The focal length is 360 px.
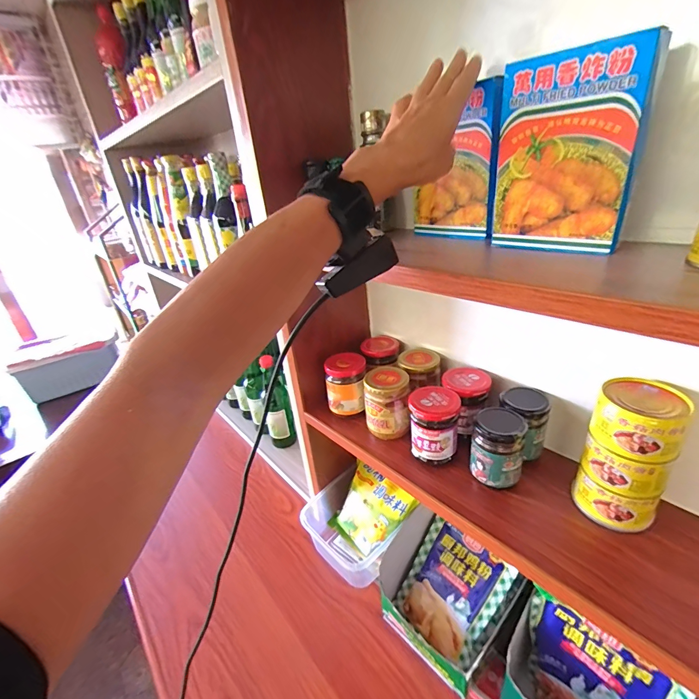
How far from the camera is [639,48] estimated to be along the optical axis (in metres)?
0.247

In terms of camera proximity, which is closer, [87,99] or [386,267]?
[386,267]

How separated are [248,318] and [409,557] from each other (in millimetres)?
535

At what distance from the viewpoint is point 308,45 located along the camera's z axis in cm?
46.2

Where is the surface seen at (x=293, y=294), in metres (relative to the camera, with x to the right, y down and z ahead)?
(-0.038, -0.037, 0.243)

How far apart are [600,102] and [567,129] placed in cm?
2.6

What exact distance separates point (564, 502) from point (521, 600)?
5.77 inches

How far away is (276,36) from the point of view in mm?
425

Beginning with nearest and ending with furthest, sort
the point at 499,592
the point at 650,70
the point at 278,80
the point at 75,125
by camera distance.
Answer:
1. the point at 650,70
2. the point at 278,80
3. the point at 499,592
4. the point at 75,125

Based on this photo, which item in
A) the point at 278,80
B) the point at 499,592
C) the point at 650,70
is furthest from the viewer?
the point at 499,592

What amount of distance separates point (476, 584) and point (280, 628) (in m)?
0.332

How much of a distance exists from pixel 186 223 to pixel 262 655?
0.818m

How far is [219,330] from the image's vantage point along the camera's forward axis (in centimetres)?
21.0

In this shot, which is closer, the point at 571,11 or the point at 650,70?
the point at 650,70

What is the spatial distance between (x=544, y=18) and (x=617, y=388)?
0.365 meters

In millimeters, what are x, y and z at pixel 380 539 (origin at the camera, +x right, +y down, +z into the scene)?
(52, 324, 615)

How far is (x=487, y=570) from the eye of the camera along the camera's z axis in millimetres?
527

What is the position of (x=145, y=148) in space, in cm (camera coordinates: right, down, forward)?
(-46.1, -45.4, 81.3)

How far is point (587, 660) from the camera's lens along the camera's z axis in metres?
0.412

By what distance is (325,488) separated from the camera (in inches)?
27.60

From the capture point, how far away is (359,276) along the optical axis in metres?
0.301

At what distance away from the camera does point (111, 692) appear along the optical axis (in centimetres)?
112.2

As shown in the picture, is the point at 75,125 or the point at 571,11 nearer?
the point at 571,11
